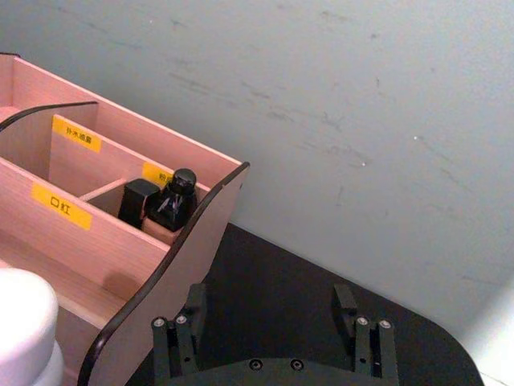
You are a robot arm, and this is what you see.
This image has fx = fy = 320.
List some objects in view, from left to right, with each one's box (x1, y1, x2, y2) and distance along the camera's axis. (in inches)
- pink wooden organizer: [0, 54, 249, 386]; 10.9 in
- white bottle: [0, 268, 63, 386]; 3.7 in
- black glass bottle: [148, 169, 197, 232]; 8.6 in

